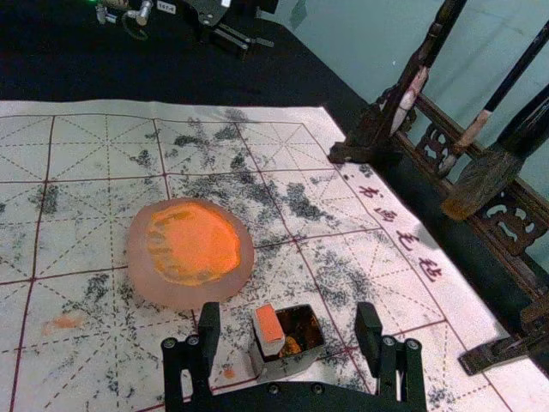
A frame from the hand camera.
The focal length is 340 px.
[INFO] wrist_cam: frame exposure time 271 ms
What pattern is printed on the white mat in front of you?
It has a grid of dark red lines with dashed lines crossing inside the squares.
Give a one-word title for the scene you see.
Calligraphy
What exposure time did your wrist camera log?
271 ms
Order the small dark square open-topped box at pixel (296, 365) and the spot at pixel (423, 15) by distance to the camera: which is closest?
The small dark square open-topped box at pixel (296, 365)
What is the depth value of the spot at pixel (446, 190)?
310 millimetres
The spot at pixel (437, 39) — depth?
306 millimetres
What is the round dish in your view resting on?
The white gridded mat
